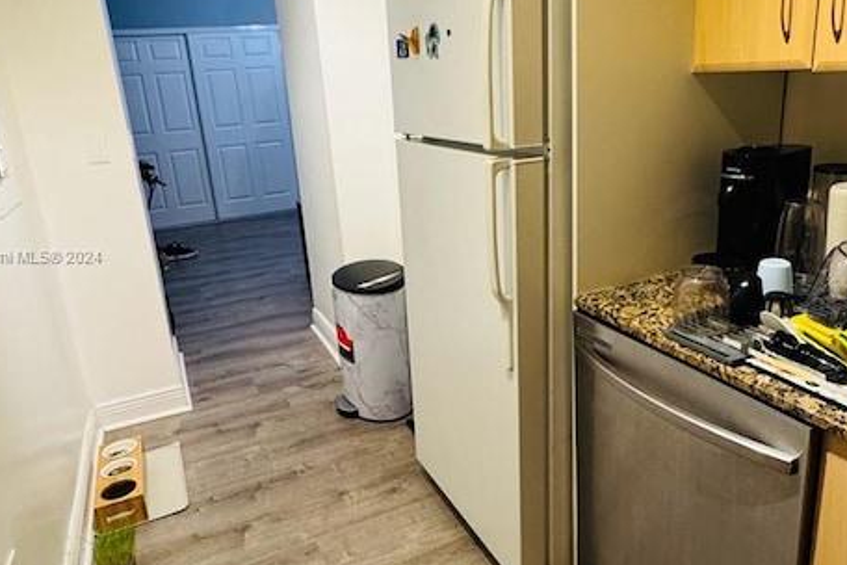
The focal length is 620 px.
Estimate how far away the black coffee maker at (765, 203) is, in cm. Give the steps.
Edges: (753, 144), (753, 268)
Actual size ≈ 30.7 cm
Apparent size = 268 − 144 = 124 px
Depth = focal length × actual size / apparent size = 620 × 30.7 / 124 = 153.5 cm
